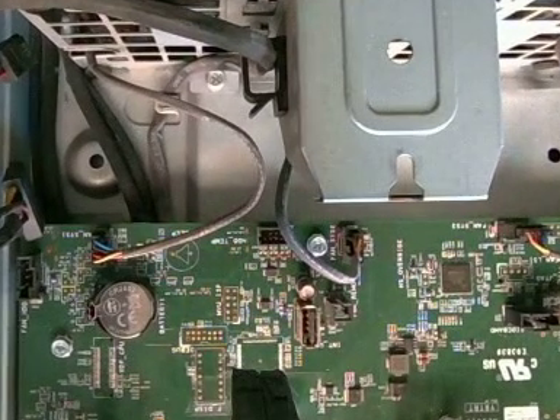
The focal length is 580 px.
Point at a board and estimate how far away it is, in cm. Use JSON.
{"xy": [176, 390], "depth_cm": 21.0}
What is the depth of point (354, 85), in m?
0.135
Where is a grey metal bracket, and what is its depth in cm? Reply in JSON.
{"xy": [394, 44], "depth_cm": 13.6}
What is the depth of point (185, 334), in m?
0.211
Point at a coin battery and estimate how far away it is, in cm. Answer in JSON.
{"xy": [121, 308], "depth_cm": 20.5}
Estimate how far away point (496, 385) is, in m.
0.212
